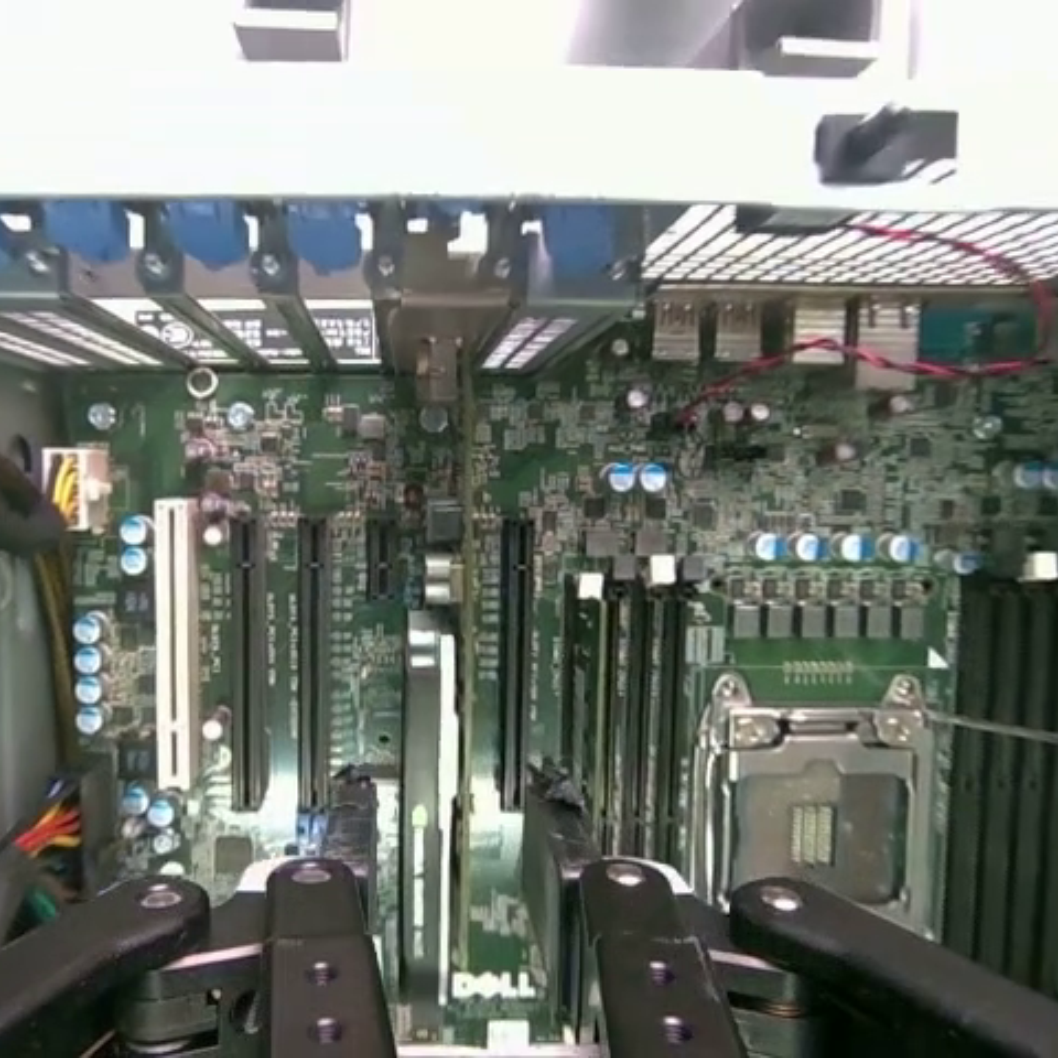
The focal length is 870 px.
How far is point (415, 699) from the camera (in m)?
0.189
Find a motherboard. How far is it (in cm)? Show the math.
Location: (585, 578)
Edge pixels: (80, 726), (958, 647)
Span in the image = sqrt((958 - 80)^2 + (726 - 647)^2) = 882 px
Real span ≈ 27.2 cm
Depth = focal length * real span / span in the image = 870 * 27.2 / 882 = 26.8 cm
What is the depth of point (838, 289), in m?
0.227
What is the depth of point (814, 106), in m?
0.112
